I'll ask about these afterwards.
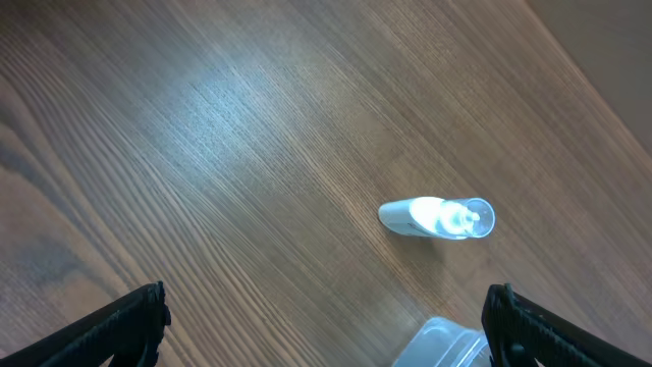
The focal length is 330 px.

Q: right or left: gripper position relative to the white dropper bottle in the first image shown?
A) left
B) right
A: A
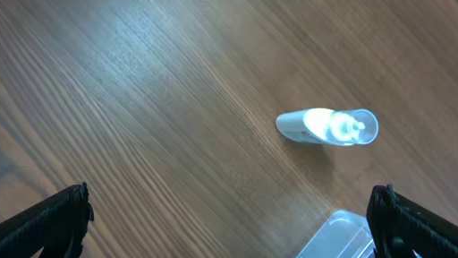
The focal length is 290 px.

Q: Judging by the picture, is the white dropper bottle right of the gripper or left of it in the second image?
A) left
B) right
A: B
